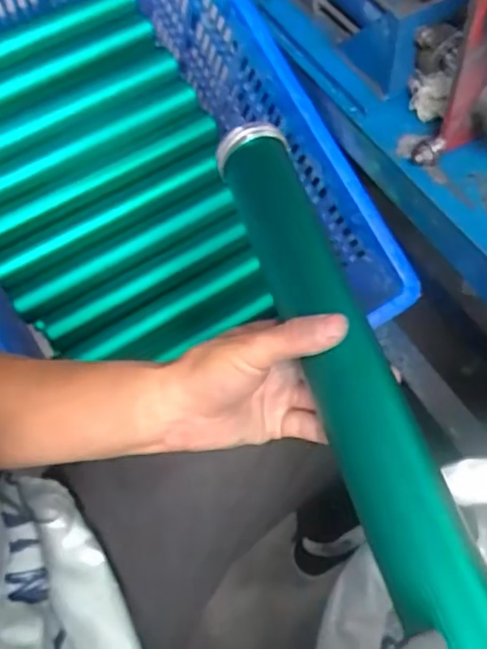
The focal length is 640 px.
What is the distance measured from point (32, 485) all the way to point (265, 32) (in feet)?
1.924

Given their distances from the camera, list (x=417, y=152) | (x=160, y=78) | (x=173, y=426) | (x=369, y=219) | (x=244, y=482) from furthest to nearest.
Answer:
(x=160, y=78), (x=369, y=219), (x=417, y=152), (x=244, y=482), (x=173, y=426)

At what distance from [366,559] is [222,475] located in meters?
0.140

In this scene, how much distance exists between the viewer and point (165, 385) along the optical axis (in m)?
0.388

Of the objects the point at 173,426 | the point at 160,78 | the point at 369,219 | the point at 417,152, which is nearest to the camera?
the point at 173,426

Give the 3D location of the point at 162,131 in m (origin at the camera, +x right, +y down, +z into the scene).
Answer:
(-0.121, -0.291, 0.957)

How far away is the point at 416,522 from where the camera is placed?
0.328 meters

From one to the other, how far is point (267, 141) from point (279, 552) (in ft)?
2.232

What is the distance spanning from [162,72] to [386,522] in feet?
2.704

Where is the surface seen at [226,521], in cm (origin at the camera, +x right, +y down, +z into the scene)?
(-1.4, 17.3, 56.2)

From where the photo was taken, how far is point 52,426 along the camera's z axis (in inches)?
15.92

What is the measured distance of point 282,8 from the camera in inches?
33.83

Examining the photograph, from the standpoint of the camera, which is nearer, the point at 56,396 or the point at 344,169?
the point at 56,396

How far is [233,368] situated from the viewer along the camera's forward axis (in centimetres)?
37.7

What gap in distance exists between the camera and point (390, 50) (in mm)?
677

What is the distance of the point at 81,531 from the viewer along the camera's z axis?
1.648 feet

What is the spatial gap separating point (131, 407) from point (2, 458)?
95 millimetres

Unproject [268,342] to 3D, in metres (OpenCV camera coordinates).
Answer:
(0.015, 0.011, 0.372)

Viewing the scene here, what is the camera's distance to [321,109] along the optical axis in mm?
762

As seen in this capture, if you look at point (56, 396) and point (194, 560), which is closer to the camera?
point (56, 396)

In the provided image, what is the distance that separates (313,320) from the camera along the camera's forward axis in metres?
0.368

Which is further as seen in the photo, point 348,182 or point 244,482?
point 348,182

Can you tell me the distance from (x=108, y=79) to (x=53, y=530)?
0.736 m
